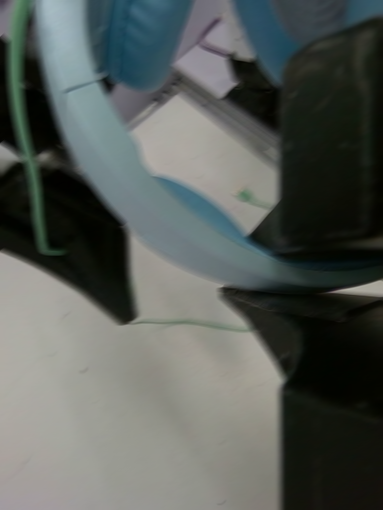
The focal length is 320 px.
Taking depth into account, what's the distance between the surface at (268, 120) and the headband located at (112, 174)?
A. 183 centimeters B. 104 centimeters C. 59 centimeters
C.
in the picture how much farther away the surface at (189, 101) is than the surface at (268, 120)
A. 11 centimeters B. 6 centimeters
A.
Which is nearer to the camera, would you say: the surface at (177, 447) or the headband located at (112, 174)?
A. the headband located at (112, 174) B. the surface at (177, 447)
A.
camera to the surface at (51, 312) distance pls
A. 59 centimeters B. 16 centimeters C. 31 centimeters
A.
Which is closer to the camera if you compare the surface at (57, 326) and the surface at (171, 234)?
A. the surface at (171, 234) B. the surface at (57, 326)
A.
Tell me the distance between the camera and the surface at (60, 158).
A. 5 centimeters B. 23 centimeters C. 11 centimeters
B.
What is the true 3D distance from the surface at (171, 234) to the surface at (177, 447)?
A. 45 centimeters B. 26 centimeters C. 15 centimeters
A.
